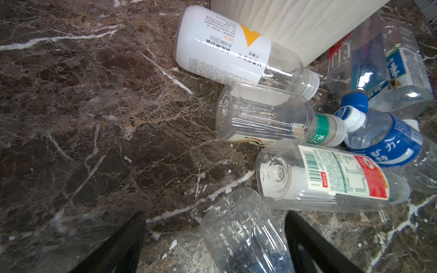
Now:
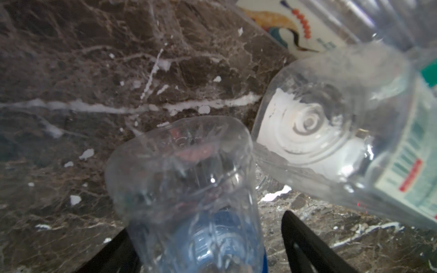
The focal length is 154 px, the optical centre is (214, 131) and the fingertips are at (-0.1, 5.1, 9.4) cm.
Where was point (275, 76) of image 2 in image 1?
[257, 157]
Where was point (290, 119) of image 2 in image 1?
[272, 176]
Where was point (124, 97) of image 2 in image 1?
[187, 200]
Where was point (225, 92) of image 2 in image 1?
[235, 176]
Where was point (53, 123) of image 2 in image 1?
[155, 230]
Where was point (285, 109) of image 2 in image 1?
[268, 172]
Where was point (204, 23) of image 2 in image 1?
[214, 149]
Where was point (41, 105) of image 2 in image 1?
[149, 221]
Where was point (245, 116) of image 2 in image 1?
[251, 184]
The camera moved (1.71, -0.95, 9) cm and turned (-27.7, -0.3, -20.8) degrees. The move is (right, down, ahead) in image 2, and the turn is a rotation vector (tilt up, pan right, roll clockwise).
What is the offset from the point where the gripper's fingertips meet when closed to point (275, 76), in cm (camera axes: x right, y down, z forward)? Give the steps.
In image 1: (257, 157)
Lens distortion: small, but non-square pixels can throw off triangulation
Depth ≈ 10.0 cm
Right of the camera ≈ 4.0 cm
Down from the camera ≈ -3.4 cm
From the fingertips = (right, down, depth) − fingertips = (4.0, -3.4, 10.0) − (-0.1, 5.1, 9.4) = (4.1, -8.5, 0.6) cm
Is that point where the fingertips would close? no
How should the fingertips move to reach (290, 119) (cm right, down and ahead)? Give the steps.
In image 1: (272, 176)
Lens distortion: small, but non-square pixels can throw off triangulation
Depth ≈ 8.1 cm
Right of the camera = (x − centre x) × depth ÷ focal length = (290 − 214) × 8.1 ÷ 154 = 4.0 cm
Down from the camera = (y − centre y) × depth ÷ focal length = (119 − 131) × 8.1 ÷ 154 = -0.6 cm
From the fingertips = (right, down, depth) − fingertips = (4.0, -0.6, 8.1) − (-0.1, 5.1, 9.4) = (4.1, -5.7, -1.3) cm
Is that point where the fingertips would close? no
